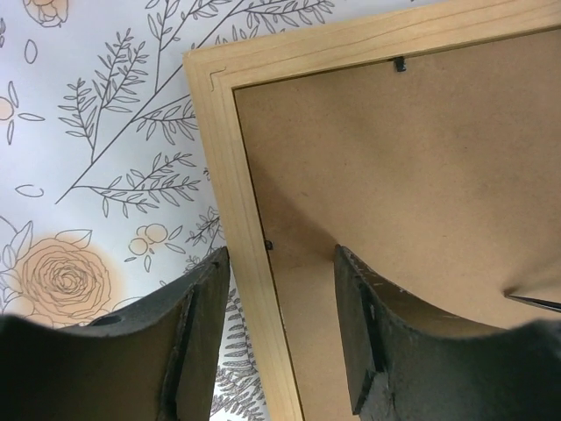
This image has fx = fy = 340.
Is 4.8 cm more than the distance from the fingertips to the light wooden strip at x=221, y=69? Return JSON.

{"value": false}

